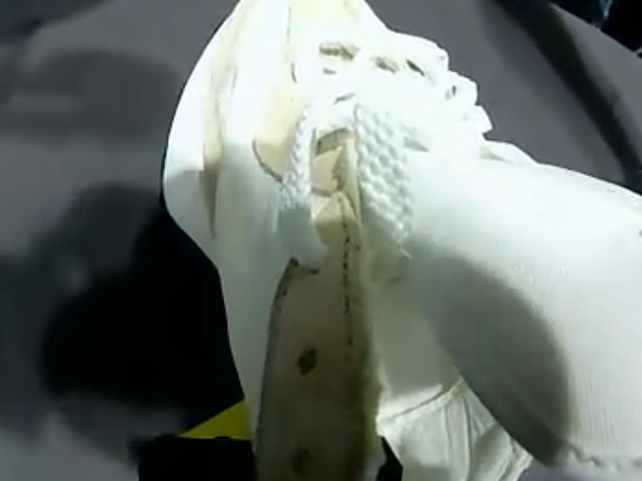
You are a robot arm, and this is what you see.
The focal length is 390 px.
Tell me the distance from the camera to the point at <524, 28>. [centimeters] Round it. 31
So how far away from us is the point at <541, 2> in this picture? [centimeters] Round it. 33
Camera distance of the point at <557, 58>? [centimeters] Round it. 31
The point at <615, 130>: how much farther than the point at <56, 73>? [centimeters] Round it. 12
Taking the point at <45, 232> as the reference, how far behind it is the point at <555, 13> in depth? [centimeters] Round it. 15
